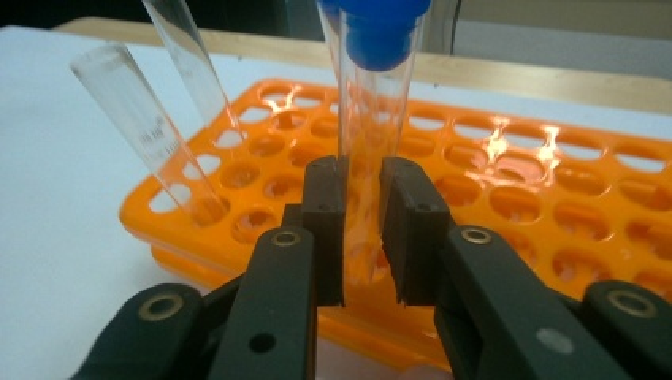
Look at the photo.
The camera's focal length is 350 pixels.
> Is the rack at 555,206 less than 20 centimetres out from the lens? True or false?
true
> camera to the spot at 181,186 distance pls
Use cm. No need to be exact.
roughly 12 centimetres
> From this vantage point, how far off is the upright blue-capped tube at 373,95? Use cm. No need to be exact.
roughly 6 centimetres
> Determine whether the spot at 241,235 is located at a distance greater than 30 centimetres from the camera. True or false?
false
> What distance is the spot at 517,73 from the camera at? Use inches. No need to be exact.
roughly 13 inches
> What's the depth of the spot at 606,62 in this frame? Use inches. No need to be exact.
roughly 61 inches
